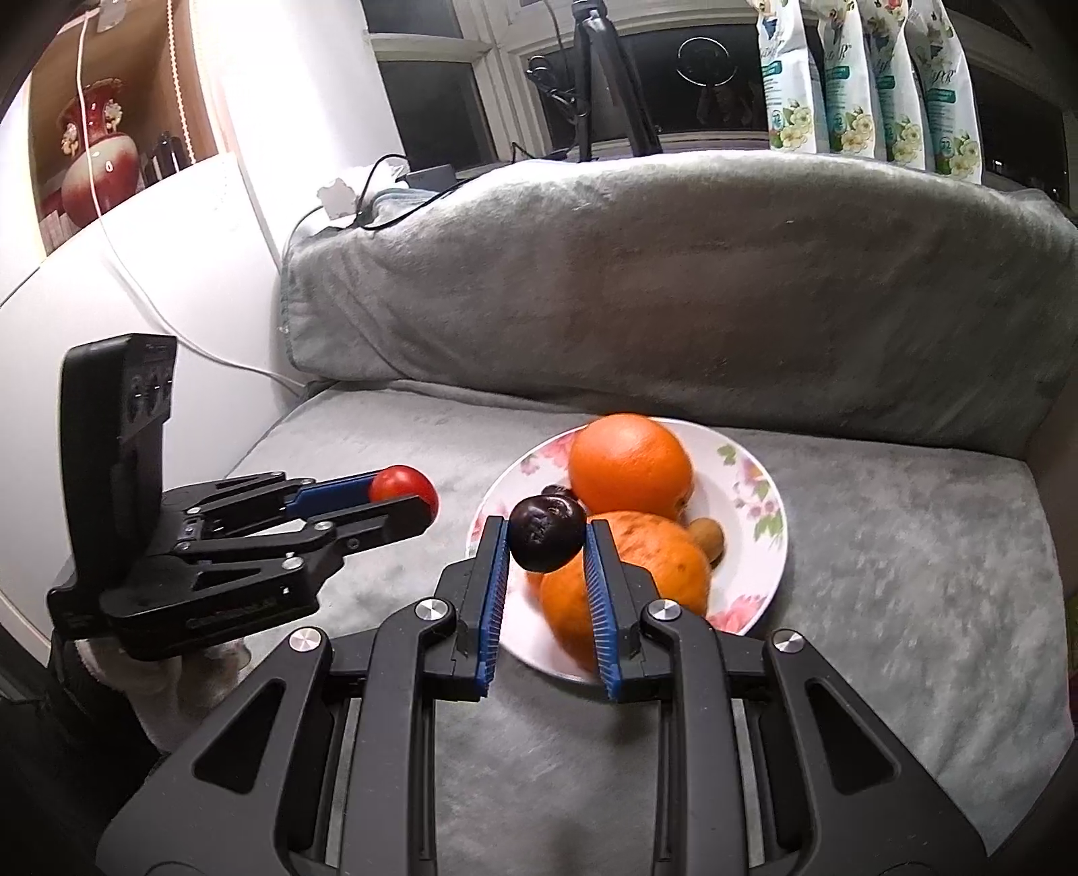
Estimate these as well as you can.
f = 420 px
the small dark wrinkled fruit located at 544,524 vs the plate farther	The plate.
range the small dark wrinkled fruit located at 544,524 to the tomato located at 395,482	0.09 m.
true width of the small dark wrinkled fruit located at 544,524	0.02 m.
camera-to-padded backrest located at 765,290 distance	0.23 m.
